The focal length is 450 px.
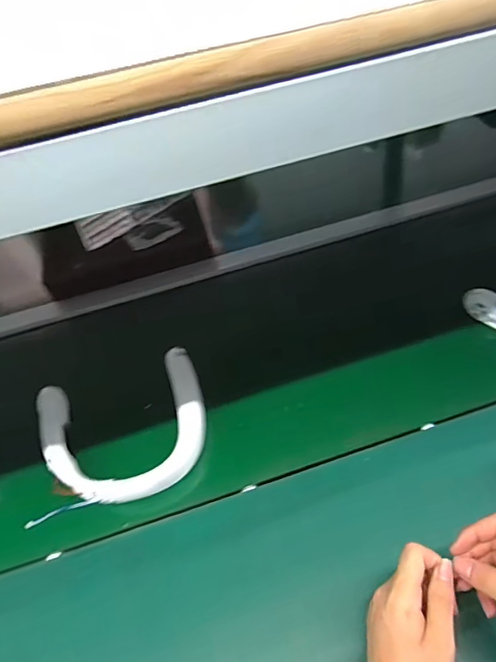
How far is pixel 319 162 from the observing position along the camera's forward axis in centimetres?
153.9

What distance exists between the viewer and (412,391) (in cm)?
79.5

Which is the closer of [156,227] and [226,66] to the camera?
[226,66]

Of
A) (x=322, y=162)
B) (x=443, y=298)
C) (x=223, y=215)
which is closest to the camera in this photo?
(x=443, y=298)

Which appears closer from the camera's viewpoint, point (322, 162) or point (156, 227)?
point (156, 227)

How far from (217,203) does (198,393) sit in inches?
48.10

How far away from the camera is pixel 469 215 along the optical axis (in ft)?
3.329

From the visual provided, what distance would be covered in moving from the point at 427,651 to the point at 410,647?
14 millimetres

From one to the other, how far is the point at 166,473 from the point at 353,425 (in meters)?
0.394

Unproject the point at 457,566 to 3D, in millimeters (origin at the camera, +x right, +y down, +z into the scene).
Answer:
(192, 216, 378)

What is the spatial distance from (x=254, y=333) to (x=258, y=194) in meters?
0.864

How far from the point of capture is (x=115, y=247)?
92.7 cm

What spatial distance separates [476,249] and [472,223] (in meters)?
0.058

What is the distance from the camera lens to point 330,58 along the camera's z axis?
0.234 m

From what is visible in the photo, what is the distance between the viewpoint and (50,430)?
621 mm

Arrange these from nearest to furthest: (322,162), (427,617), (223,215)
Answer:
(427,617) → (322,162) → (223,215)

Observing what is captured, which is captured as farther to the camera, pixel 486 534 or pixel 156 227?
pixel 156 227

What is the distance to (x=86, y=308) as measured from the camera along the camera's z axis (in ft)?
2.923

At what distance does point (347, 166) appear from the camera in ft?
4.931

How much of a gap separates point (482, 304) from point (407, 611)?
48.1 centimetres

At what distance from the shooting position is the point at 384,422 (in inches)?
32.31

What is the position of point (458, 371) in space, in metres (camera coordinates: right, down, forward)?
(0.365, 0.071, 0.750)

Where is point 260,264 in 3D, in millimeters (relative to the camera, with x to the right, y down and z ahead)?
(29, -124, 911)
